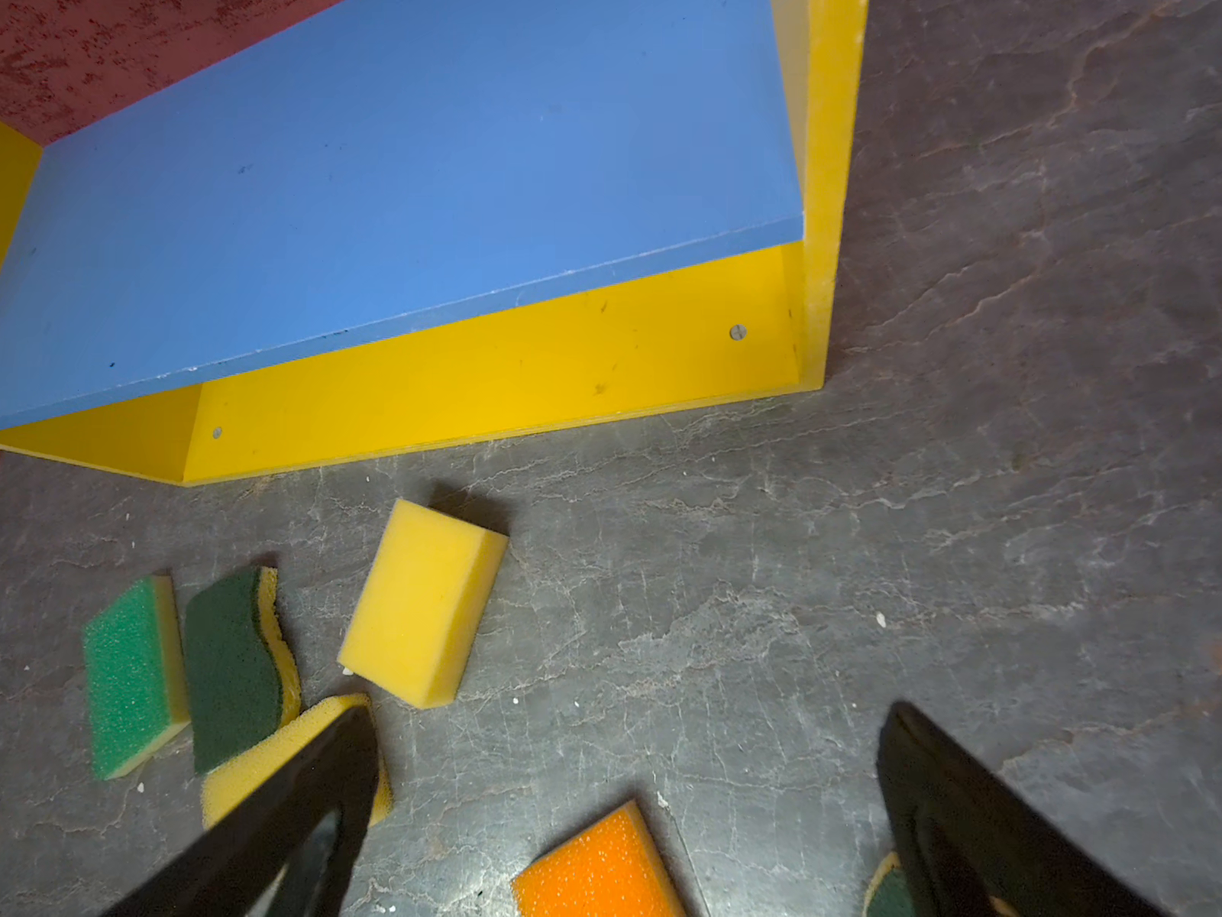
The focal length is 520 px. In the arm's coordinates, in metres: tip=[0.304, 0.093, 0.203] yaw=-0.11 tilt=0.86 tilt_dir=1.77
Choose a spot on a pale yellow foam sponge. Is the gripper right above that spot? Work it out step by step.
Pale yellow foam sponge: pixel (417, 616)
Where the gripper would land: (745, 681)
Gap right in the picture ≈ -0.181 m
Gap up in the picture ≈ 0.029 m
Picture right, in the arm's axes = (cos(yaw), sin(yaw)) = (cos(-0.11), sin(-0.11)) = (0.994, -0.110)
Picture up, in the arm's axes = (-sin(yaw), cos(yaw)) = (0.110, 0.994)
Move = gap right * picture right + gap up * picture up = -0.181 * (0.994, -0.110) + 0.029 * (0.110, 0.994) = (-0.177, 0.049) m
New position = tip + move = (0.304, 0.093) + (-0.177, 0.049) = (0.127, 0.142) m
Distance to move = sqrt((-0.177)^2 + 0.049^2) = 0.184 m
Lined up (within 0.02 m)? 0.184 >= 0.02, so no
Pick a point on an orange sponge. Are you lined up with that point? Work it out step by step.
Orange sponge: pixel (600, 876)
Where the gripper would land: (745, 681)
Gap right in the picture ≈ -0.071 m
Gap up in the picture ≈ -0.081 m
Picture right, in the arm's axes = (cos(yaw), sin(yaw)) = (cos(-0.11), sin(-0.11)) = (0.994, -0.110)
Picture up, in the arm's axes = (-sin(yaw), cos(yaw)) = (0.110, 0.994)
Move = gap right * picture right + gap up * picture up = -0.071 * (0.994, -0.110) + (-0.081) * (0.110, 0.994) = (-0.079, -0.073) m
New position = tip + move = (0.304, 0.093) + (-0.079, -0.073) = (0.225, 0.020) m
Distance to move = sqrt((-0.079)^2 + (-0.073)^2) = 0.108 m
Lined up (within 0.02 m)? 0.108 >= 0.02, so no
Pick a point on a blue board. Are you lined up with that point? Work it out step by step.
Blue board: pixel (432, 163)
Where the gripper would land: (745, 681)
Gap right in the picture ≈ -0.102 m
Gap up in the picture ≈ 0.200 m
Picture right, in the arm's axes = (cos(yaw), sin(yaw)) = (cos(-0.11), sin(-0.11)) = (0.994, -0.110)
Picture up, in the arm's axes = (-sin(yaw), cos(yaw)) = (0.110, 0.994)
Move = gap right * picture right + gap up * picture up = -0.102 * (0.994, -0.110) + 0.200 * (0.110, 0.994) = (-0.079, 0.210) m
New position = tip + move = (0.304, 0.093) + (-0.079, 0.210) = (0.225, 0.303) m
Distance to move = sqrt((-0.079)^2 + 0.210^2) = 0.224 m
Lined up (within 0.02 m)? 0.224 >= 0.02, so no
